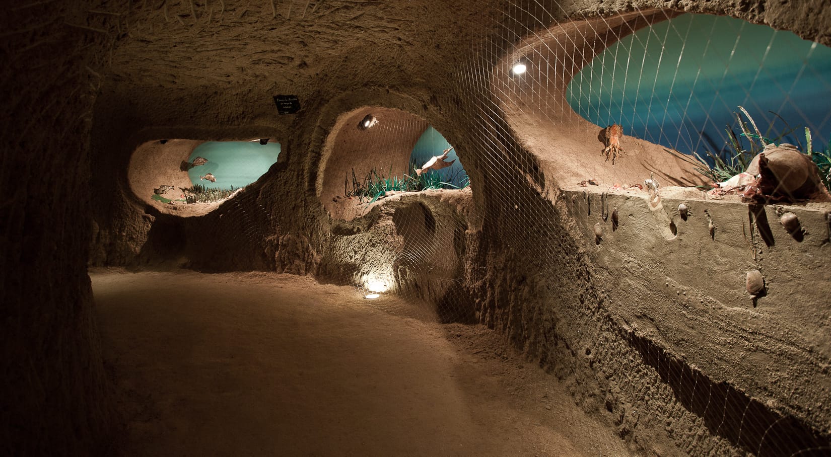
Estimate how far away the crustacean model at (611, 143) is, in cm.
302.1
